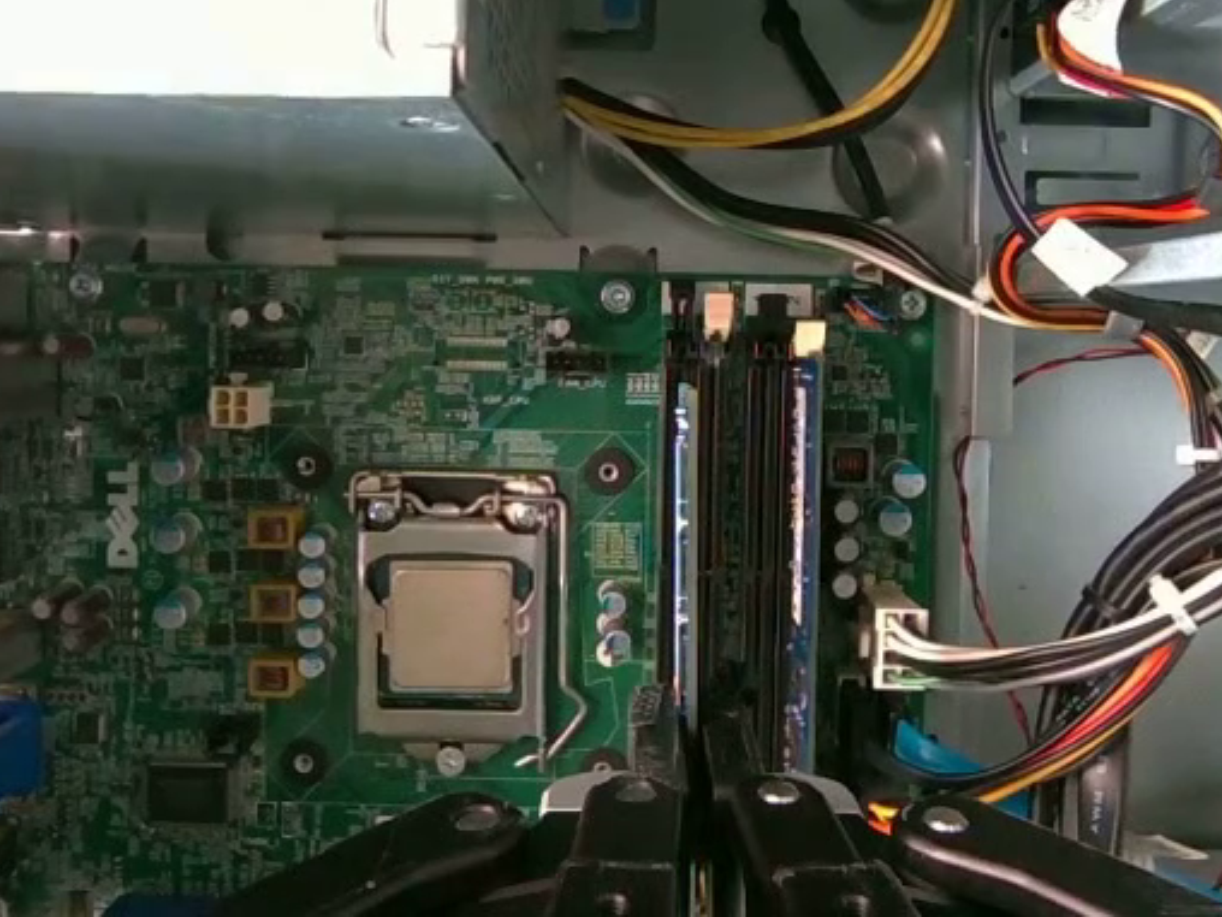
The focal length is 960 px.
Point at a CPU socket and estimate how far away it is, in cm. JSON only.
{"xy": [453, 542], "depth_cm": 23.2}
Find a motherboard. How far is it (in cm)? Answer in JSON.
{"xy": [357, 542], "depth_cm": 23.3}
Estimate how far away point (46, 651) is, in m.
0.237
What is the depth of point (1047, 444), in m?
0.251
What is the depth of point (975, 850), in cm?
9.2
